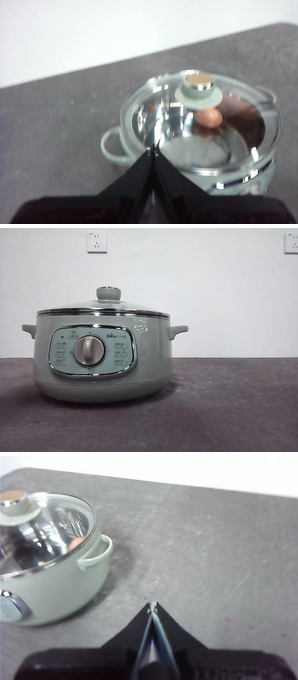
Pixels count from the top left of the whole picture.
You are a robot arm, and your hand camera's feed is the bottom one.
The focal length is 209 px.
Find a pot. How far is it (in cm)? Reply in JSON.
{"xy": [56, 577], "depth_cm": 30.8}
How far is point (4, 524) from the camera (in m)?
0.310
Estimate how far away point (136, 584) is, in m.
0.444
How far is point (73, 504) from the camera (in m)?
0.417
